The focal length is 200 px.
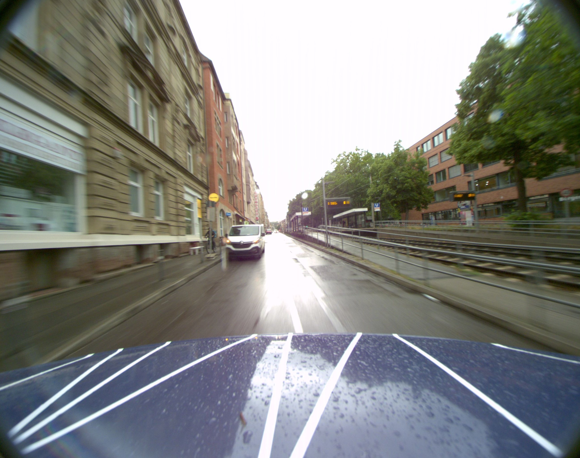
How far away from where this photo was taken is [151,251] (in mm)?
8702

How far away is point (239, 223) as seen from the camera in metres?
33.7

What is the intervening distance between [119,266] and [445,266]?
1187 cm

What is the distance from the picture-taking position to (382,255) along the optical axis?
32.3 ft

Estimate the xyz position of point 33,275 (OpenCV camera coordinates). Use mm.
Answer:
(-6110, 1050, 4820)

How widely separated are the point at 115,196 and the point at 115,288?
3.05m

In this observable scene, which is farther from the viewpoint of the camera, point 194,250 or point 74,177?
point 194,250

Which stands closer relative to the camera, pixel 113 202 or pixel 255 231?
pixel 113 202

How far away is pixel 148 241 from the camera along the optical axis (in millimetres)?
8614

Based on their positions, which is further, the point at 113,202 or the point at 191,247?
the point at 191,247

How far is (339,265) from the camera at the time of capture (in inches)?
350

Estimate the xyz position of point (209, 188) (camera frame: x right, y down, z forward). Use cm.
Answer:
(-776, -407, 1933)

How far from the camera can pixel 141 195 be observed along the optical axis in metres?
8.70

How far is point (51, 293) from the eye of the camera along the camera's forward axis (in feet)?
16.9

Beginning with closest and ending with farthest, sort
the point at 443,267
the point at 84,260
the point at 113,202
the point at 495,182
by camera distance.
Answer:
the point at 84,260 < the point at 113,202 < the point at 443,267 < the point at 495,182

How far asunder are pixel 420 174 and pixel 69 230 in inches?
1490

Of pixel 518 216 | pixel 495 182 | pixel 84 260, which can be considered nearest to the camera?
pixel 84 260

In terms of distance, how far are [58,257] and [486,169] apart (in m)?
41.2

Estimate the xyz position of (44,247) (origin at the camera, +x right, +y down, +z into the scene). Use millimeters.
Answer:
(-5673, 369, 4688)

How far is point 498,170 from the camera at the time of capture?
1047 inches

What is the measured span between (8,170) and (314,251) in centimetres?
1329

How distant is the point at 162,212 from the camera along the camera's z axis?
34.0 ft

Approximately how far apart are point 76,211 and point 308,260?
8753 mm
